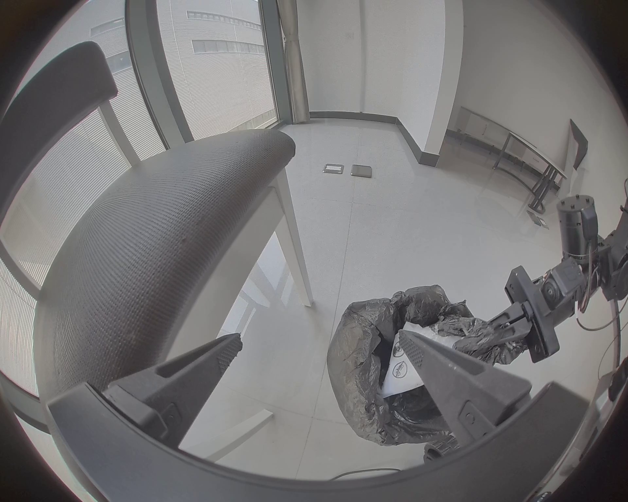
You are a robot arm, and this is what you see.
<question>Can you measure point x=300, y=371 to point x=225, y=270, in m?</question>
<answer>0.394 meters</answer>
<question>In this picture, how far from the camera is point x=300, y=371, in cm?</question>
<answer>38.7 centimeters</answer>
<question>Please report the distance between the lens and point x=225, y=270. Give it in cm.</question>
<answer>12.9 centimeters</answer>
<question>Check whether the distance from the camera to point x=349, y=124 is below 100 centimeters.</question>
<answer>no</answer>
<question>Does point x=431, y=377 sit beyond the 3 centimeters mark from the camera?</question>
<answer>yes</answer>
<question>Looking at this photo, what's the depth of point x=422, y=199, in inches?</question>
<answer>29.9 inches</answer>
